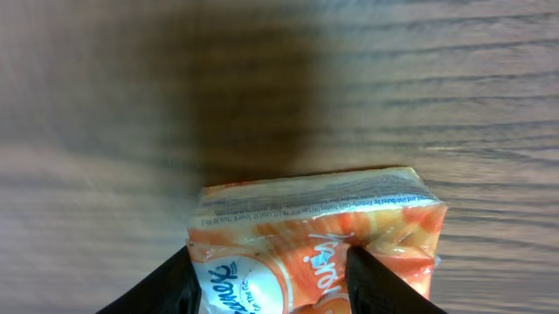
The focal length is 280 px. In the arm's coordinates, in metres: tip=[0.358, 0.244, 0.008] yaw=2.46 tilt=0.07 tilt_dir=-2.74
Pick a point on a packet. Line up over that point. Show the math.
Packet: at (276, 228)
Spot straight below the gripper: (276, 259)
Gap right in the image ≈ 0.000 m
Gap up in the image ≈ 0.018 m
Image right, in the arm's axes = (cos(yaw), sin(yaw)) = (cos(2.46), sin(2.46)) = (-0.777, 0.630)
Image up, in the arm's axes = (-sin(yaw), cos(yaw)) = (-0.630, -0.777)
Move = gap right · image right + gap up · image up = 0.000 · (-0.777, 0.630) + 0.018 · (-0.630, -0.777) = (-0.011, -0.014) m
Goal = tip + move = (0.358, 0.244) + (-0.011, -0.014) = (0.347, 0.230) m
Distance to move = √((-0.011)² + (-0.014)²) = 0.018 m
Lined up already (within 0.02 m)? 0.018 < 0.02, so yes
